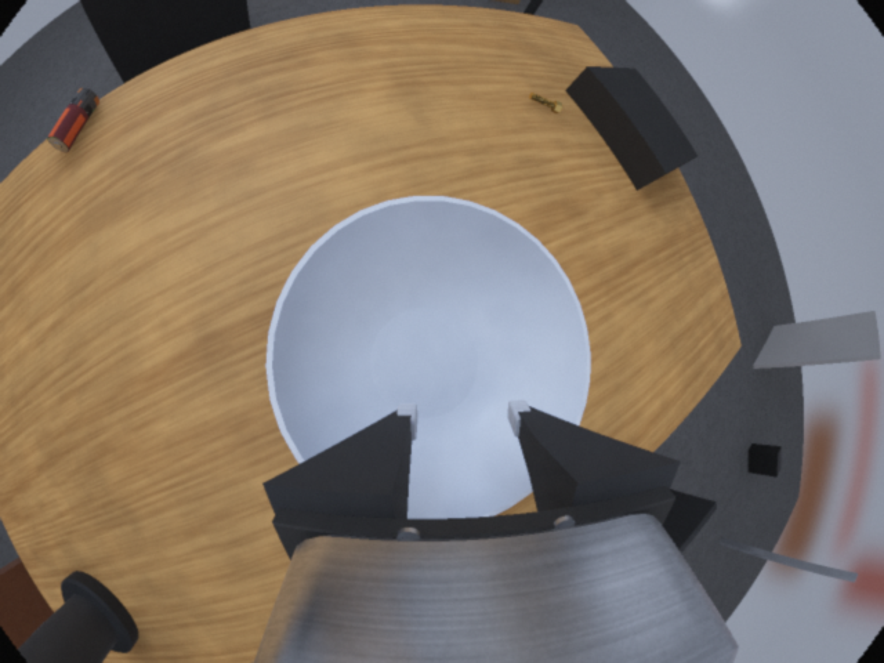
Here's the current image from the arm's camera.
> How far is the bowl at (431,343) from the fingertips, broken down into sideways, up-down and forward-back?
1.4 centimeters left, 0.3 centimeters up and 8.5 centimeters forward, relative to the hand.
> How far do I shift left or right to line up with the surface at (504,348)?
3.6 centimeters right, approximately.
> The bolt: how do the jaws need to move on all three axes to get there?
The fingertips need to go 11.0 centimeters right, 21.9 centimeters up and 20.4 centimeters forward.
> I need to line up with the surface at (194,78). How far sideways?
It's 24.1 centimeters left.
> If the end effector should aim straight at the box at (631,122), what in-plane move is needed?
It needs 19.1 centimeters right and 20.9 centimeters up.
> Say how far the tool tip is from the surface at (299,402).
Something like 8.6 centimeters.
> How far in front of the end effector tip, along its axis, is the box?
Approximately 17.8 centimeters.
